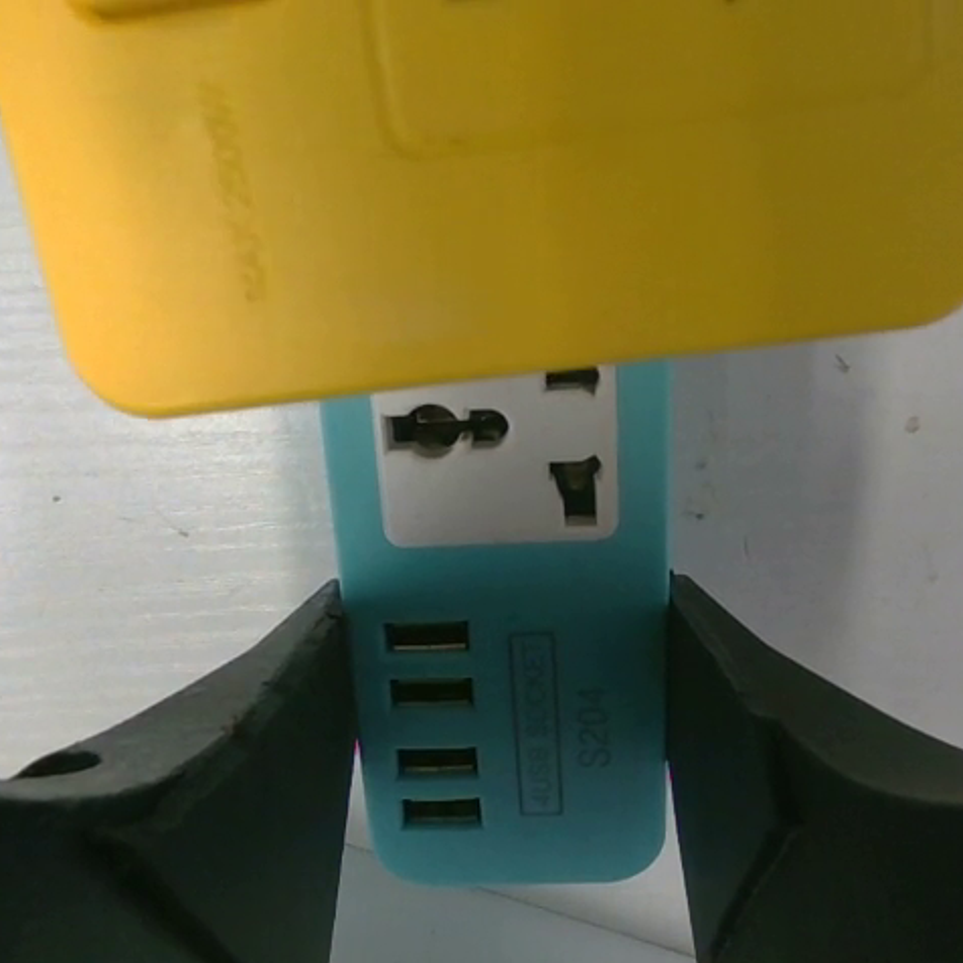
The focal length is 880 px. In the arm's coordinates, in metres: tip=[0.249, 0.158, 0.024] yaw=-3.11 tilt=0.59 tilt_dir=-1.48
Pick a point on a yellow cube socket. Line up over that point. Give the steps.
Yellow cube socket: at (367, 195)
Spot straight below the gripper: (514, 595)
Error right in the image ≈ -0.008 m
Error up in the image ≈ 0.062 m
Image right, in the arm's axes = (cos(yaw), sin(yaw)) = (cos(-3.11), sin(-3.11)) = (-1.000, -0.032)
Image up, in the arm's axes = (-sin(yaw), cos(yaw)) = (0.032, -1.000)
Move = error right · image right + error up · image up = -0.008 · (-1.000, -0.032) + 0.062 · (0.032, -1.000) = (0.010, -0.062) m
Goal = tip + move = (0.249, 0.158) + (0.010, -0.062) = (0.259, 0.096) m
Distance to move = √(0.010² + (-0.062)²) = 0.063 m
Lined up to begin with (within 0.02 m)? 0.063 ≥ 0.02, so no
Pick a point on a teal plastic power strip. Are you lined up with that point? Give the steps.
Teal plastic power strip: at (498, 478)
Spot straight below the gripper: (514, 595)
Error right in the image ≈ -0.001 m
Error up in the image ≈ 0.027 m
Image right, in the arm's axes = (cos(yaw), sin(yaw)) = (cos(-3.11), sin(-3.11)) = (-1.000, -0.032)
Image up, in the arm's axes = (-sin(yaw), cos(yaw)) = (0.032, -1.000)
Move = error right · image right + error up · image up = -0.001 · (-1.000, -0.032) + 0.027 · (0.032, -1.000) = (0.002, -0.027) m
Goal = tip + move = (0.249, 0.158) + (0.002, -0.027) = (0.251, 0.131) m
Distance to move = √(0.002² + (-0.027)²) = 0.027 m
Lined up (within 0.02 m)? 0.027 ≥ 0.02, so no
